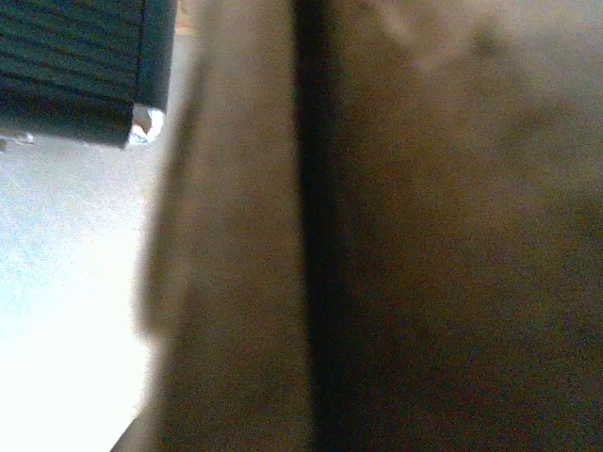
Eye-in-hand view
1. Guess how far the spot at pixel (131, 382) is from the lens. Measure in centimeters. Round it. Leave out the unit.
21
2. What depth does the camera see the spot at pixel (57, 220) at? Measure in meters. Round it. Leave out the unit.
0.17
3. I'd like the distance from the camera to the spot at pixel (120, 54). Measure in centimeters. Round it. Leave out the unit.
12
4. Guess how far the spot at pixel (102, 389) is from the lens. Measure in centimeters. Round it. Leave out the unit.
20
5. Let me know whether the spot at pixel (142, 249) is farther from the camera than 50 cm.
no
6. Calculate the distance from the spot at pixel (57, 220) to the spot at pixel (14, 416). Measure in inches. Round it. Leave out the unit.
4
